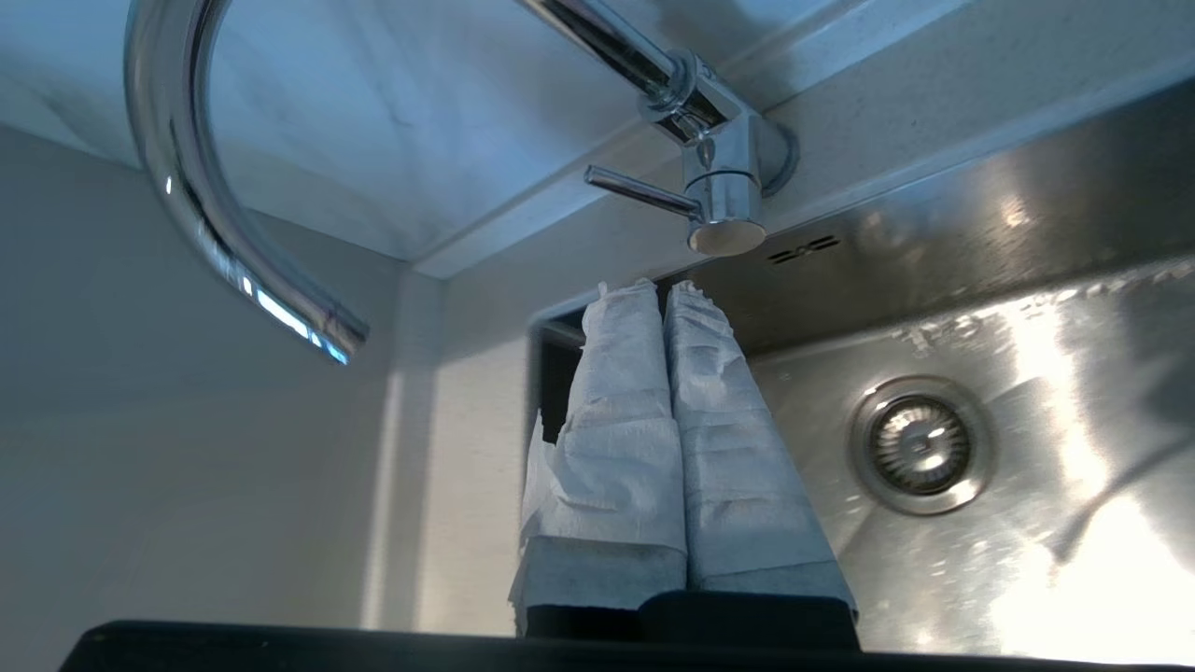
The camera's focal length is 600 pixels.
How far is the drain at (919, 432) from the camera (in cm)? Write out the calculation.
Physical span: about 11.5 cm
Edges: (914, 378), (928, 513)
Span in the image = sqrt((928 - 914)^2 + (513 - 378)^2) = 136 px
Depth = focal length * physical span / span in the image = 600 * 11.5 / 136 = 50.7 cm
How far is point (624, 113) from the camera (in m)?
0.44
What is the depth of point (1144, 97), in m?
0.29
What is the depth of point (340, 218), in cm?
58.3
